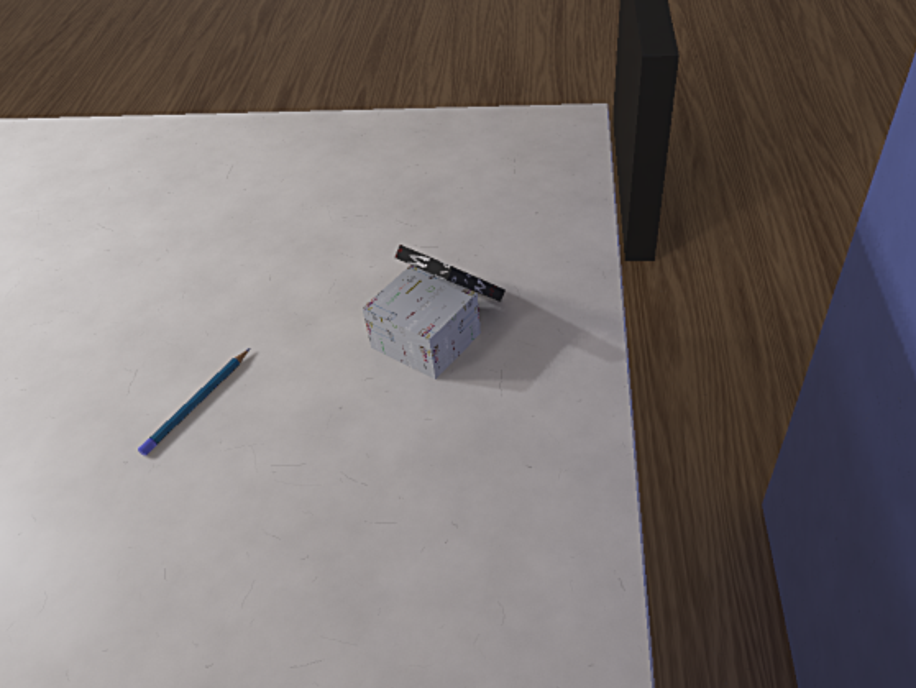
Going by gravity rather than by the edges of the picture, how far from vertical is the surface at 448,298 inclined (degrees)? 90
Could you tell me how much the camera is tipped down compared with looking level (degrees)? 45
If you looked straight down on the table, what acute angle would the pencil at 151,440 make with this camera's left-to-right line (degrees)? 58
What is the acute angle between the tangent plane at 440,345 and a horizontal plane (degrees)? 90
